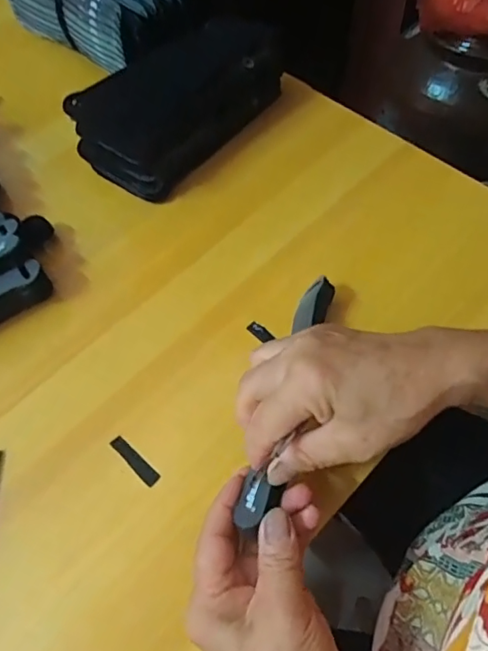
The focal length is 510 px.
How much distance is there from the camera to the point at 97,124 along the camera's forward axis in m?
0.446

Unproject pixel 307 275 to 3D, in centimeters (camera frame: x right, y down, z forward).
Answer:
(5.7, -4.5, 45.8)

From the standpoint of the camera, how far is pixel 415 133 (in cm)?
98.1

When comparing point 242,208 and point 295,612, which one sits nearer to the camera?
point 295,612

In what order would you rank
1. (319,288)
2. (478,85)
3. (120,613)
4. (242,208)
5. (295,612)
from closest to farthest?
(295,612)
(120,613)
(319,288)
(242,208)
(478,85)

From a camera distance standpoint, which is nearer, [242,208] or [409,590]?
[409,590]

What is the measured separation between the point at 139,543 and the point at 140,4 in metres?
0.483

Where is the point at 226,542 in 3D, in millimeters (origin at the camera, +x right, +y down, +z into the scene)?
(-10, 120, 283)

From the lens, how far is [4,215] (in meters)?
0.425

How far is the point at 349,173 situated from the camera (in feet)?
1.622

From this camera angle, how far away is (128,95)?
0.460 metres

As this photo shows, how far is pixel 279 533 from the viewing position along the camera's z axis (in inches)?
10.94

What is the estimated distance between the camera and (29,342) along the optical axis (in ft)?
1.365

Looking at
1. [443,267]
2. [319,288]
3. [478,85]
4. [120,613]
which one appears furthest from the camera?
[478,85]

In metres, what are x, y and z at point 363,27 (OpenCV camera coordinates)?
(0.214, -0.534, 0.914)

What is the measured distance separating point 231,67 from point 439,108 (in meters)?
0.575

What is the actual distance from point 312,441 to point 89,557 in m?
0.179

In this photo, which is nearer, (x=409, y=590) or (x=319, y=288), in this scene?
(x=409, y=590)

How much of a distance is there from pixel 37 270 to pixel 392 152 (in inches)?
13.48

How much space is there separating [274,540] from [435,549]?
0.123 m

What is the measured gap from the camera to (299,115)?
0.519m

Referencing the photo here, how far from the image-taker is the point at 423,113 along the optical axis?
93.2 centimetres

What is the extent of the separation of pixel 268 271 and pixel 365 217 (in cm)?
10.4
